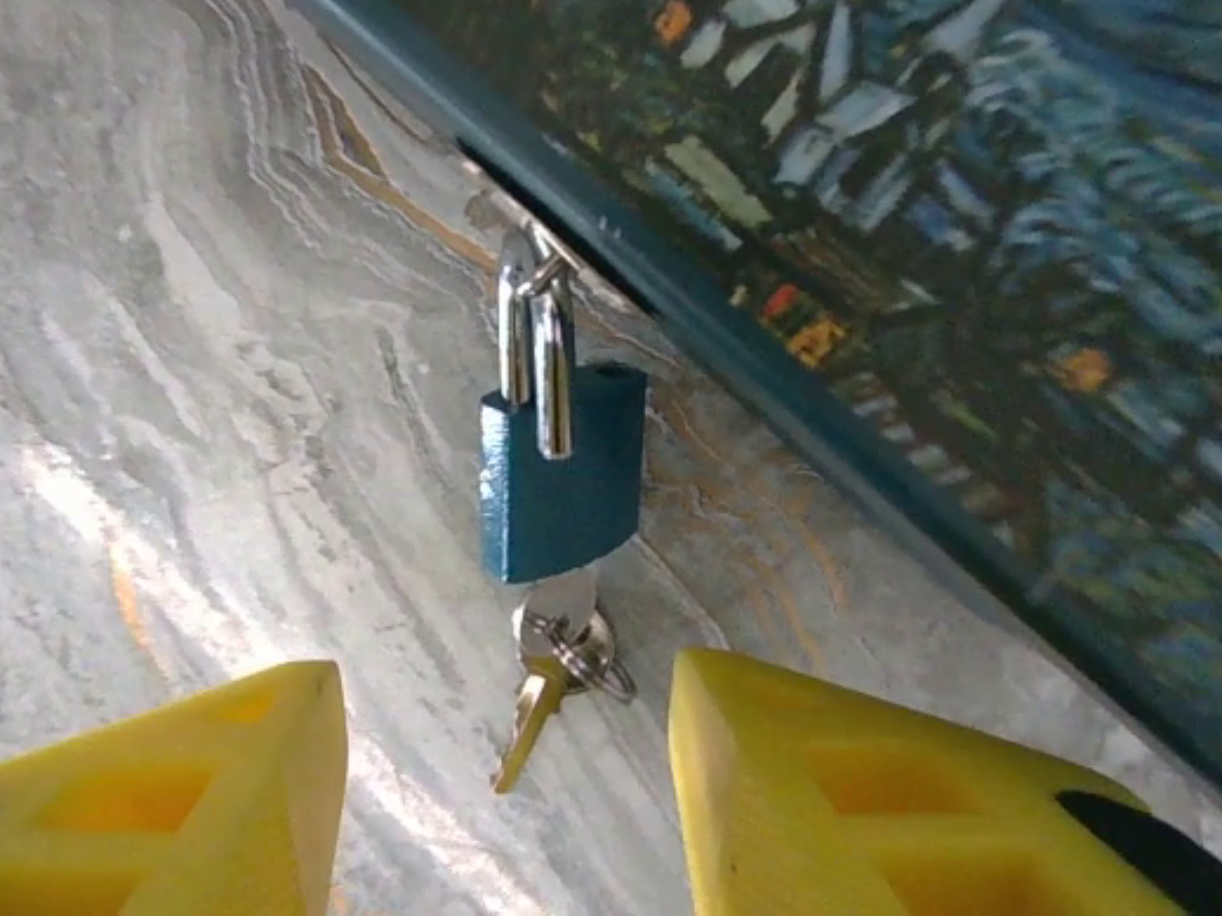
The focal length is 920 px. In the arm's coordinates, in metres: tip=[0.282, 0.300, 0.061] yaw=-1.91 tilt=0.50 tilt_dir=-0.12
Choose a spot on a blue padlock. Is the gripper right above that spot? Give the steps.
Blue padlock: pixel (559, 469)
Where the gripper would land: (541, 601)
Error right in the picture ≈ 0.004 m
Error up in the picture ≈ 0.022 m
Picture right, in the arm's axes = (cos(yaw), sin(yaw)) = (cos(-1.91), sin(-1.91)) = (-0.333, -0.943)
Picture up, in the arm's axes = (-sin(yaw), cos(yaw)) = (0.943, -0.333)
Move = error right · picture right + error up · picture up = 0.004 · (-0.333, -0.943) + 0.022 · (0.943, -0.333) = (0.019, -0.011) m
Goal = tip + move = (0.282, 0.300) + (0.019, -0.011) = (0.301, 0.289) m
Length of the move = √(0.019² + (-0.011)²) = 0.022 m
Lined up (within 0.02 m)? 0.022 ≥ 0.02, so no
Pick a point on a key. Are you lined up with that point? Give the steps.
Key: pixel (542, 676)
Where the gripper would land: (541, 601)
Error right in the picture ≈ 0.000 m
Error up in the picture ≈ -0.012 m
Picture right, in the arm's axes = (cos(yaw), sin(yaw)) = (cos(-1.91), sin(-1.91)) = (-0.333, -0.943)
Picture up, in the arm's axes = (-sin(yaw), cos(yaw)) = (0.943, -0.333)
Move = error right · picture right + error up · picture up = 0.000 · (-0.333, -0.943) + (-0.012) · (0.943, -0.333) = (-0.011, 0.004) m
Goal = tip + move = (0.282, 0.300) + (-0.011, 0.004) = (0.271, 0.304) m
Length of the move = √((-0.011)² + 0.004²) = 0.012 m
Lined up (within 0.02 m)? 0.012 < 0.02, so yes
